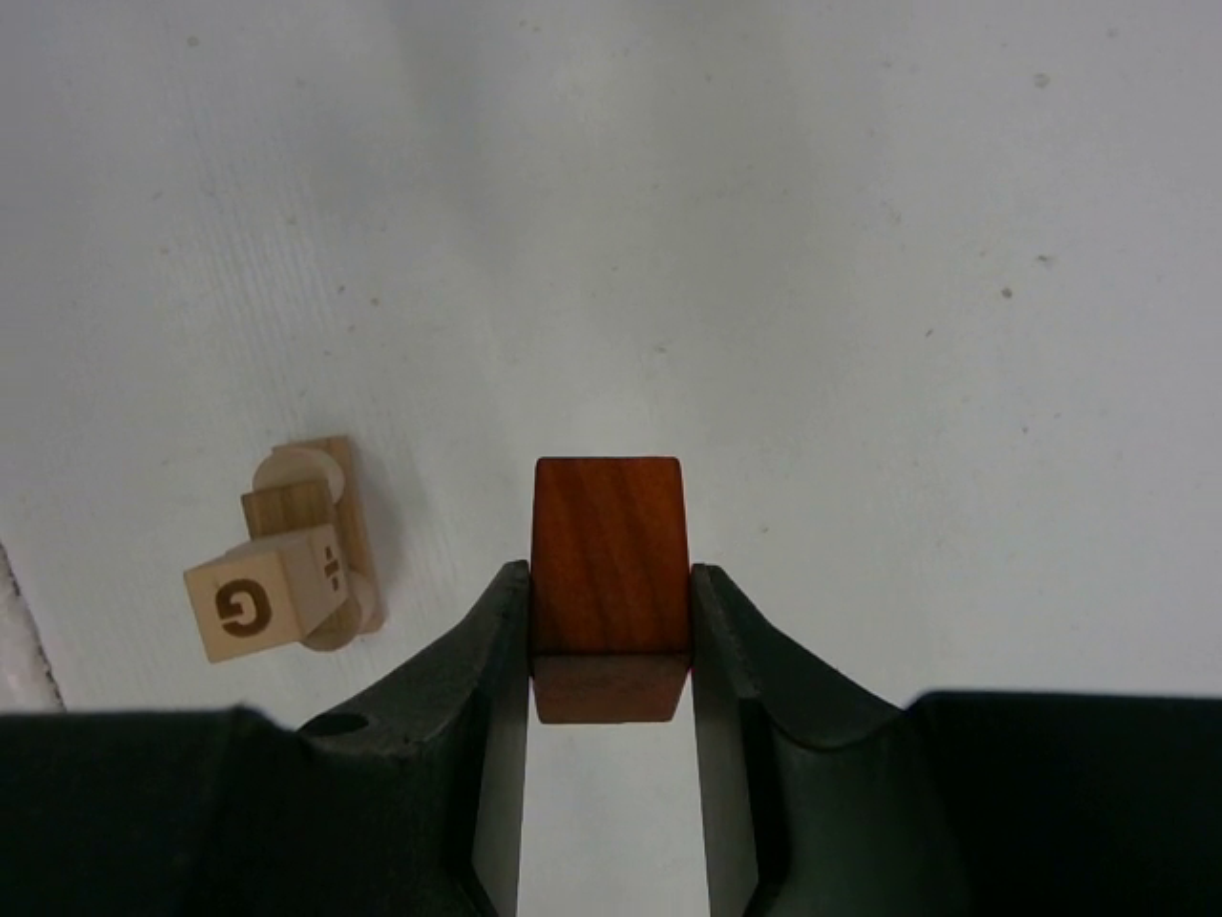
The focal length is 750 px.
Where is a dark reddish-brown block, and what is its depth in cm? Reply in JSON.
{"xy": [608, 543], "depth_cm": 13.4}
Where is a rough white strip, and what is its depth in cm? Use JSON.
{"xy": [27, 686], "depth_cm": 32.5}
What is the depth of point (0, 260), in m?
0.318
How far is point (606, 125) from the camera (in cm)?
35.0
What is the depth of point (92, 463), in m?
0.327
